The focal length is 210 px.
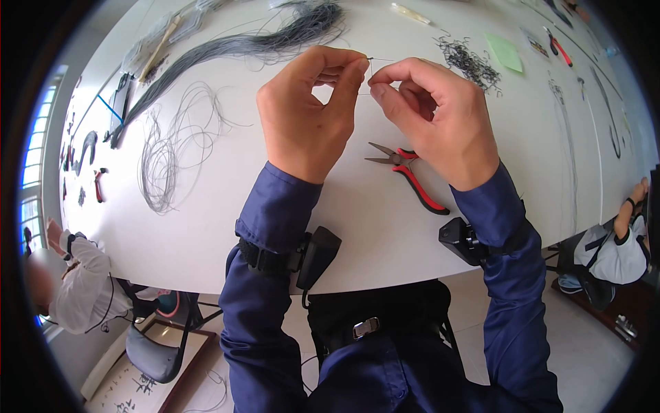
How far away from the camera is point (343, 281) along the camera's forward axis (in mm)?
252

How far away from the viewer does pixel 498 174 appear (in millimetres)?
136

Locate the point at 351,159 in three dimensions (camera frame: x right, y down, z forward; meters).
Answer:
(0.008, -0.064, 0.226)

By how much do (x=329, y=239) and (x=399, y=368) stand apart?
198 millimetres

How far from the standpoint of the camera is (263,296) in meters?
0.197

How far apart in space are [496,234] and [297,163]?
0.605 feet

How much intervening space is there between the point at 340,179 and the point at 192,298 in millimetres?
868

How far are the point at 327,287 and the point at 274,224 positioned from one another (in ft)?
0.422

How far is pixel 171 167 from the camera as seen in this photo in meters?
0.234

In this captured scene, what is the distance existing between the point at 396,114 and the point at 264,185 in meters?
0.118

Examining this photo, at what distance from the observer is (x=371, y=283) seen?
0.251 meters

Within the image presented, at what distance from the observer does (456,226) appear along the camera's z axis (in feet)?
0.670

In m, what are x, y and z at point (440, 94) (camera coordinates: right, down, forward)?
(0.065, -0.083, 0.113)

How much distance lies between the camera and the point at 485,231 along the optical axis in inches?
6.62

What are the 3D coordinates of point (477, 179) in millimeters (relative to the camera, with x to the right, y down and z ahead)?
(103, -29, 137)

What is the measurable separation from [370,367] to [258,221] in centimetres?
24.6

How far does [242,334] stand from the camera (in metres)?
0.192

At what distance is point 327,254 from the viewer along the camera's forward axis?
20.4cm
